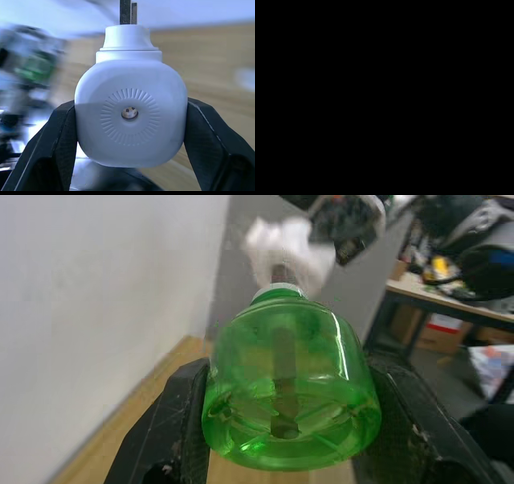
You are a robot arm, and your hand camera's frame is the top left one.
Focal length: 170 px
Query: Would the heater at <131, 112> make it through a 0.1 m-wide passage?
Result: yes
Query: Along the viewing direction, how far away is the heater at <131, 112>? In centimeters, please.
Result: Approximately 9.0 cm.
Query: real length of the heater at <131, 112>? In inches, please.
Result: I make the heater at <131, 112> about 3.5 in.
